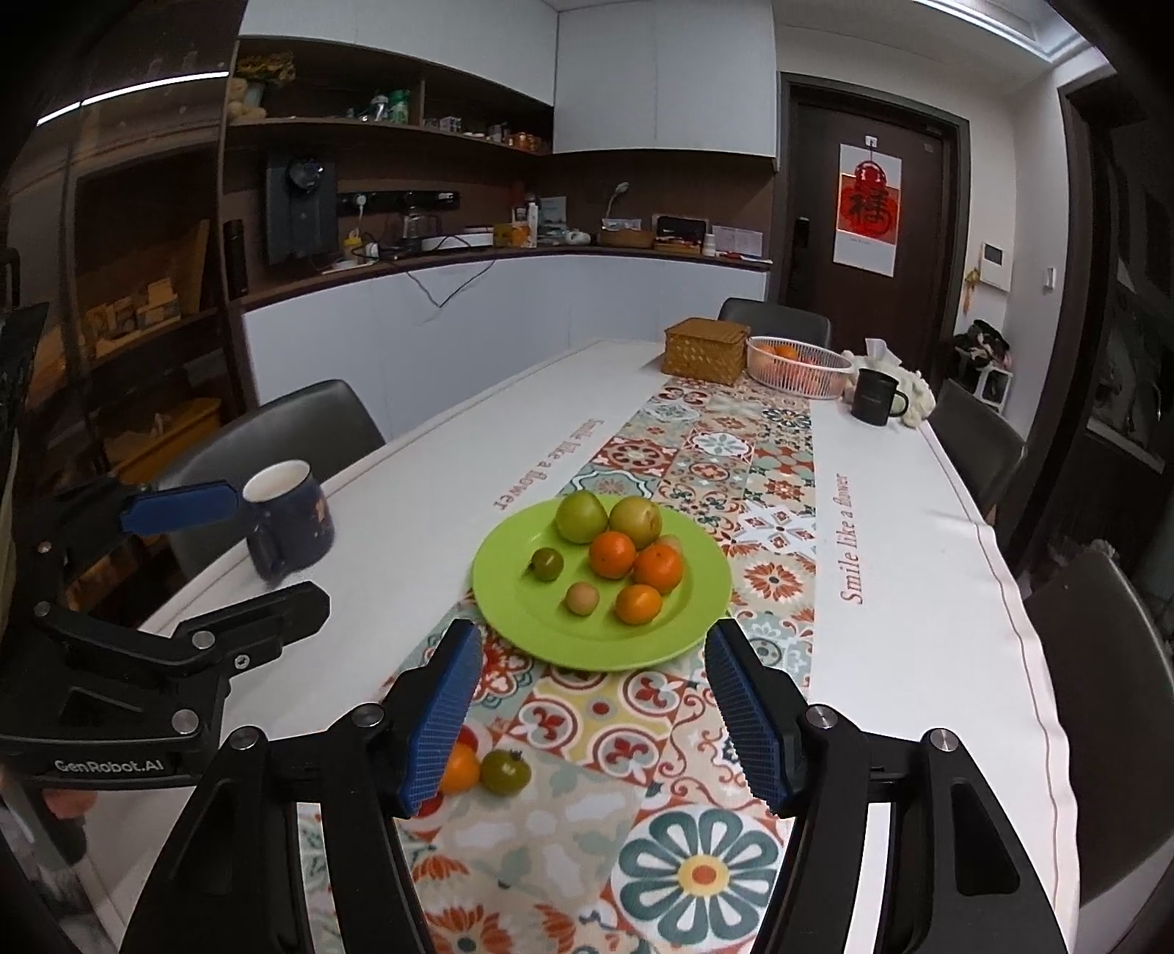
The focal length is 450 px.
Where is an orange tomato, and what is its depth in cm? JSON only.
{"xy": [613, 551], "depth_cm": 36.4}
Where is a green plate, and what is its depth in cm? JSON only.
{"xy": [527, 610], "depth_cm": 34.3}
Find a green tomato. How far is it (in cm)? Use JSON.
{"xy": [507, 773], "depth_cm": 21.7}
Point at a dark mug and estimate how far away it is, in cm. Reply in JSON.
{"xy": [291, 528], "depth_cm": 35.2}
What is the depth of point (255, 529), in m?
0.32
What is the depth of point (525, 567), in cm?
39.0
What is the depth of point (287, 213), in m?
0.91
